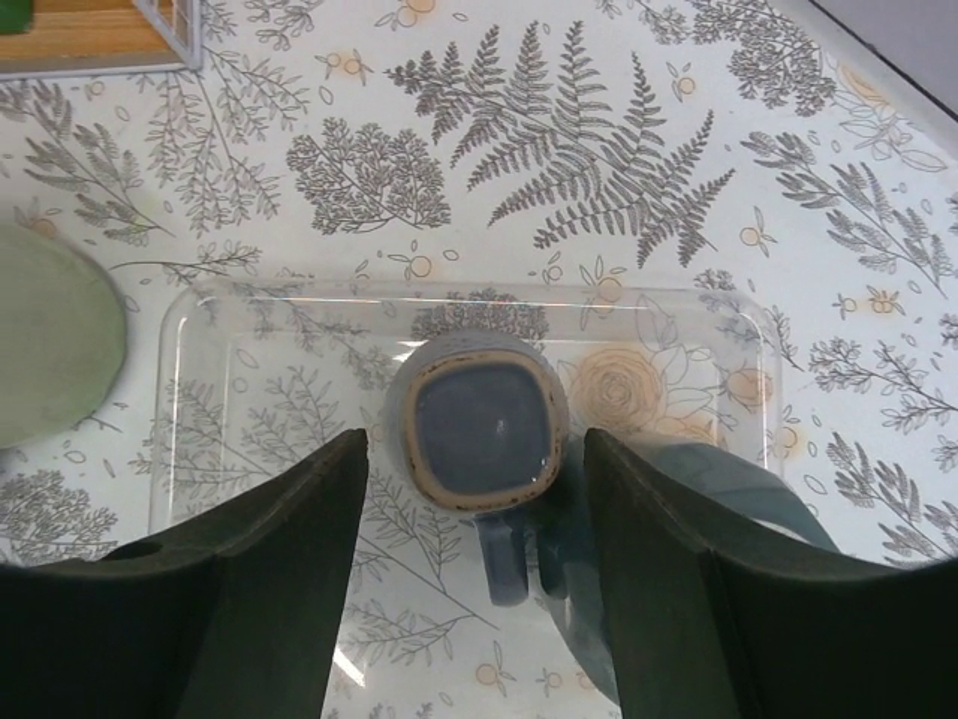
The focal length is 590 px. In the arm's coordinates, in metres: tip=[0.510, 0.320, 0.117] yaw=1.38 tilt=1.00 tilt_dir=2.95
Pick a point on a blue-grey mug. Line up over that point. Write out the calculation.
Blue-grey mug: pixel (479, 427)
Going straight down, the gripper lands at: (474, 441)
Gap right in the picture ≈ 0.001 m
Gap up in the picture ≈ 0.003 m
Picture right, in the arm's axes = (cos(yaw), sin(yaw)) = (cos(1.38), sin(1.38)) = (0.190, 0.982)
Picture up, in the arm's axes = (-sin(yaw), cos(yaw)) = (-0.982, 0.190)
Move = gap right × picture right + gap up × picture up = 0.001 × (0.190, 0.982) + 0.003 × (-0.982, 0.190) = (-0.003, 0.002) m
Goal = tip + move = (0.510, 0.320) + (-0.003, 0.002) = (0.507, 0.322) m
Distance to move = √((-0.003)² + 0.002²) = 0.004 m
Already lined up (within 0.02 m)? 0.004 < 0.02, so yes
